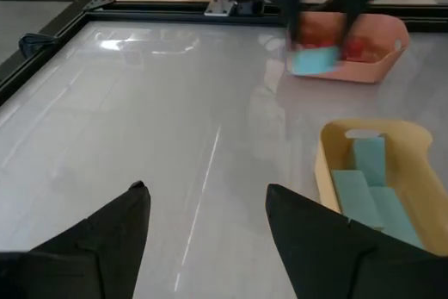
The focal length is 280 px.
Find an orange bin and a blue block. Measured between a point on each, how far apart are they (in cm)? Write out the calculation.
Orange bin: pixel (379, 28), depth ≈ 41.0 cm
Blue block: pixel (369, 152), depth ≈ 27.3 cm
Difference across the image ≈ 21.2 cm
Depth difference = 41.0 − 27.3 = 13.7 cm
Straight-line distance = √(difference across the image² + depth difference²) = √(21.2² + 13.7²) = 25.2 cm
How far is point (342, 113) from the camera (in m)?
0.365
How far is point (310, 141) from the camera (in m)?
0.338
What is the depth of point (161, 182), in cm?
32.2
